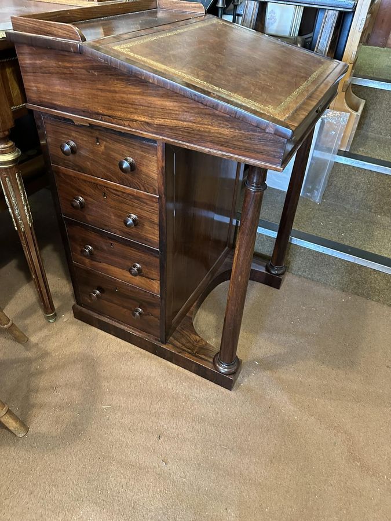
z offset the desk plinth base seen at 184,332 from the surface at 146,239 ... 0.2 m.
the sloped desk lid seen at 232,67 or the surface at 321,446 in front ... The sloped desk lid seen at 232,67.
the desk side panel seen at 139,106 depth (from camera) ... 1.0 m.
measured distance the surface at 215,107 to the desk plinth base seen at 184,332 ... 0.7 m.
